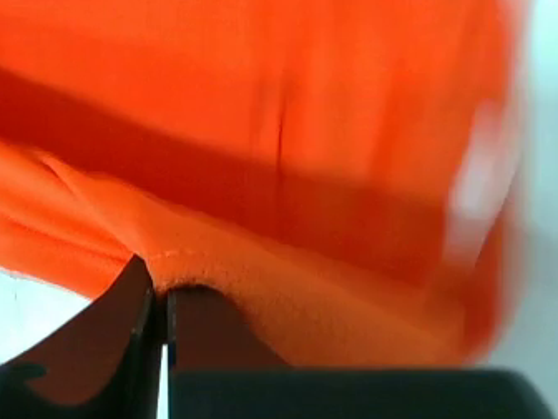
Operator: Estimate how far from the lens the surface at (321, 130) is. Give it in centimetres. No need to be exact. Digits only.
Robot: 26
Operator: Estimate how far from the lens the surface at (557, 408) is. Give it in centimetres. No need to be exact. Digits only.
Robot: 27
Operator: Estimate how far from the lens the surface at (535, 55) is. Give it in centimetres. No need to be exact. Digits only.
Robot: 23
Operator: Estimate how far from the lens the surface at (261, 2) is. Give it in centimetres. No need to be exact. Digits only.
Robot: 25
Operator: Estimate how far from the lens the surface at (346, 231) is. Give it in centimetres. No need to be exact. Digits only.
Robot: 27
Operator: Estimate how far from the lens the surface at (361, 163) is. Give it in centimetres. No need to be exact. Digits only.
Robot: 26
